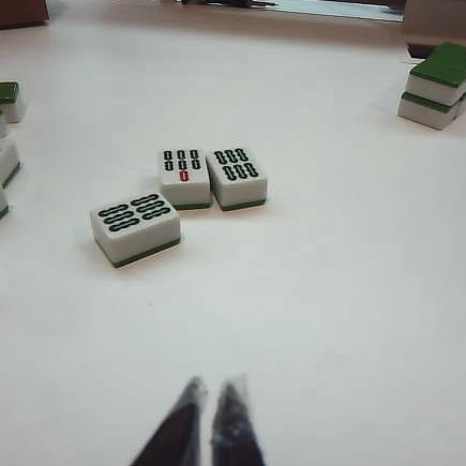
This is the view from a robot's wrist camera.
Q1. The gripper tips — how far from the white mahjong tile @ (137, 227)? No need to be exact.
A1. approx 8 inches

